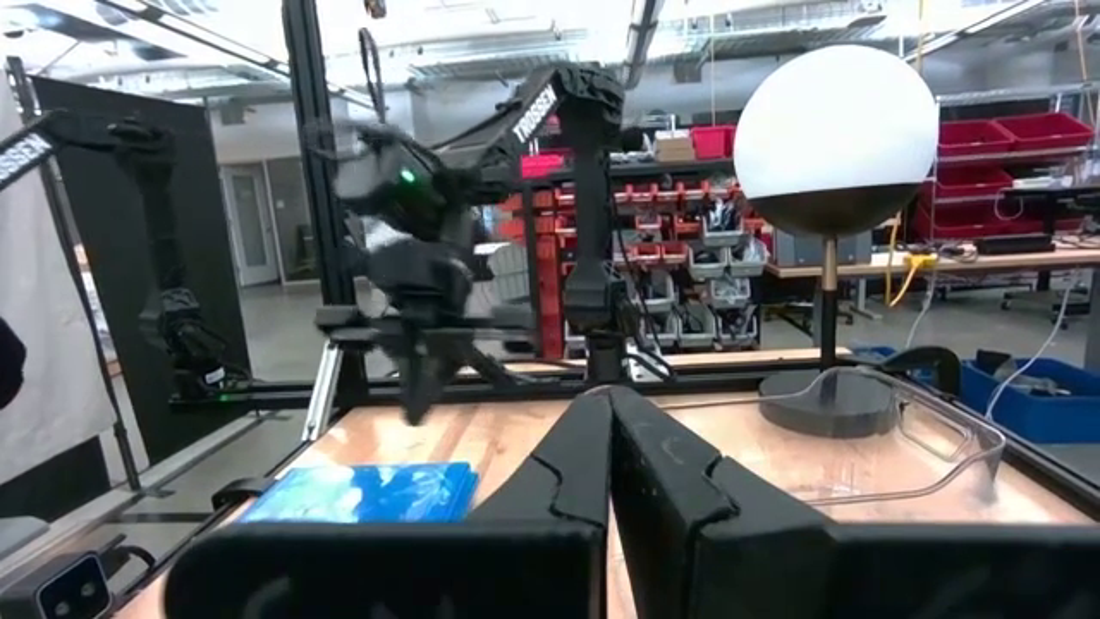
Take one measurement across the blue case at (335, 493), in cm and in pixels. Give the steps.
Actual size ≈ 18.6 cm
Edge pixels: (261, 495), (473, 492)
Size in pixels = √((473 - 261)² + (495 - 492)²) = 212 px
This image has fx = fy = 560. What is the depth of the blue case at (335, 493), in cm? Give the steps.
Depth = focal length × actual size / size in pixels = 560 × 18.6 / 212 = 49.1 cm
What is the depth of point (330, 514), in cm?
45.4
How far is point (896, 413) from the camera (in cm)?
58.9
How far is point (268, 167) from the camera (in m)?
4.527
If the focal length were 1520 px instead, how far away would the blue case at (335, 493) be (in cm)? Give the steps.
Depth = focal length × actual size / size in pixels = 1520 × 18.6 / 212 = 133.4 cm
